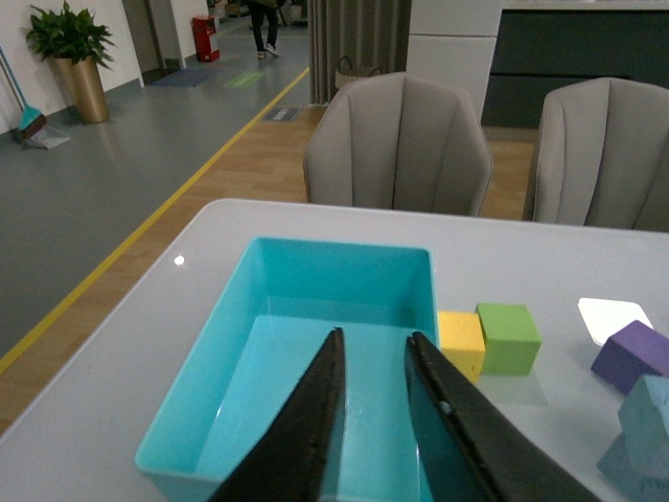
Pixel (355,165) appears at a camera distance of 967mm.
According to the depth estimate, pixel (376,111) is 921mm from the camera.
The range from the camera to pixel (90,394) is 481mm.
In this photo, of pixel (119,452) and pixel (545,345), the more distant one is pixel (545,345).
